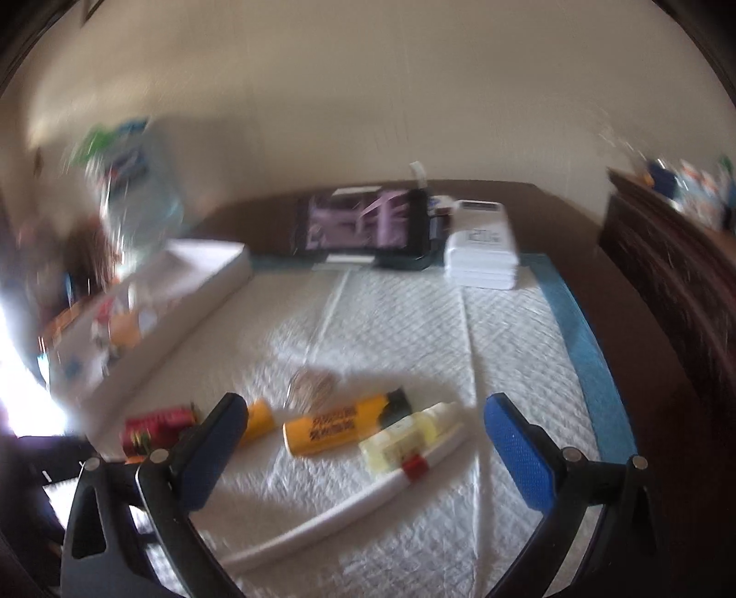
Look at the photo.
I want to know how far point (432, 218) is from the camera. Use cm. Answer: 26.6
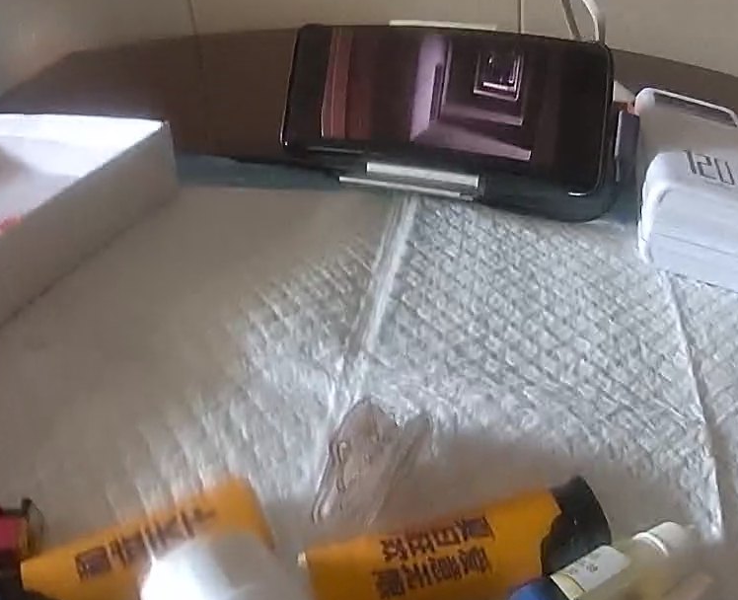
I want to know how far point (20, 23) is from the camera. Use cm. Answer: 71.4
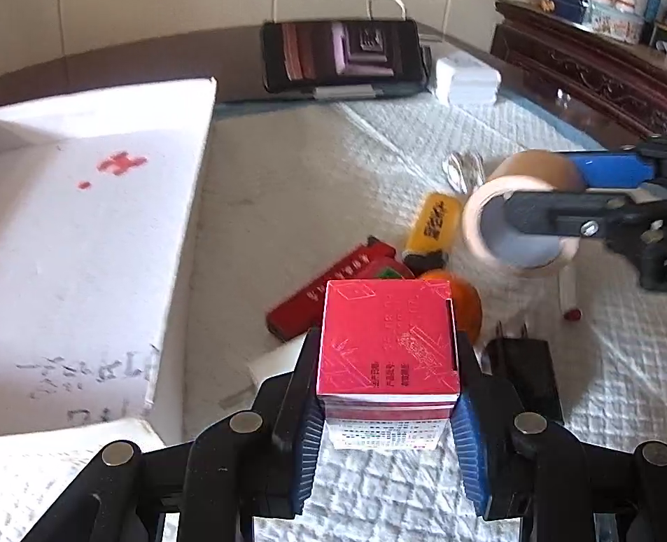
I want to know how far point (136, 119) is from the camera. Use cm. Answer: 33.3
